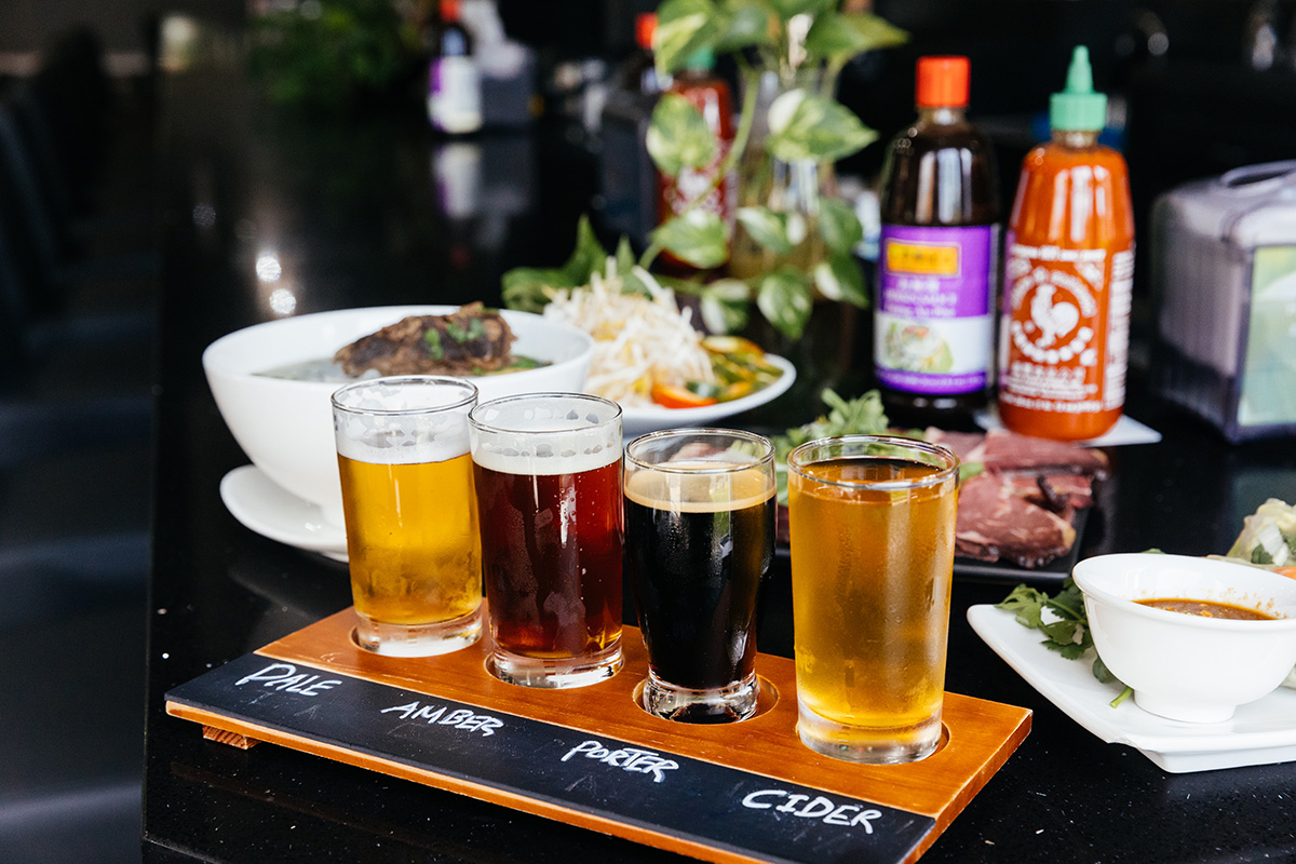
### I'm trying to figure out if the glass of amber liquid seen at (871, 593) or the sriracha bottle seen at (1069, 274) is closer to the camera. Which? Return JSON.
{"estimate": "glass of amber liquid"}

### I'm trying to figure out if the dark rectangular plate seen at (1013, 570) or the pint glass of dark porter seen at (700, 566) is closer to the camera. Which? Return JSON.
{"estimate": "pint glass of dark porter"}

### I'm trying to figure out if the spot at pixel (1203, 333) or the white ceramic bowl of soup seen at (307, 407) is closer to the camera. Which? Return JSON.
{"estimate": "white ceramic bowl of soup seen at (307, 407)"}

